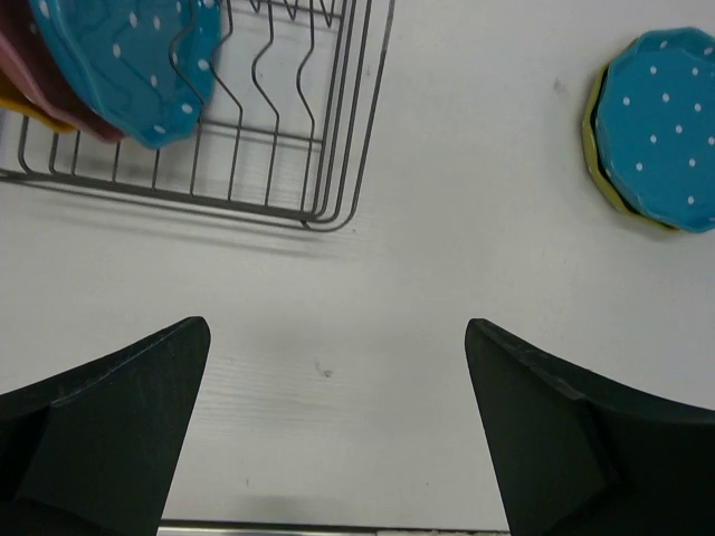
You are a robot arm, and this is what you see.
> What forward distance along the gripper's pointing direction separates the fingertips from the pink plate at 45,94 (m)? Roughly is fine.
About 0.14 meters.
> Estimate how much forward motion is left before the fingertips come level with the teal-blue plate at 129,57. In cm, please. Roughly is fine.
About 19 centimeters.
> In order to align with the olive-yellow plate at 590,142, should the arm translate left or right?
Right.
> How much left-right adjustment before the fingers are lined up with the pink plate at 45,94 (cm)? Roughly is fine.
Left: 16 centimeters.
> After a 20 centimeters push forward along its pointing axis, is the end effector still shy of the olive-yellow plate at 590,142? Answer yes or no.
Yes.
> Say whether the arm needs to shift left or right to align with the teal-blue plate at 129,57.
Left.
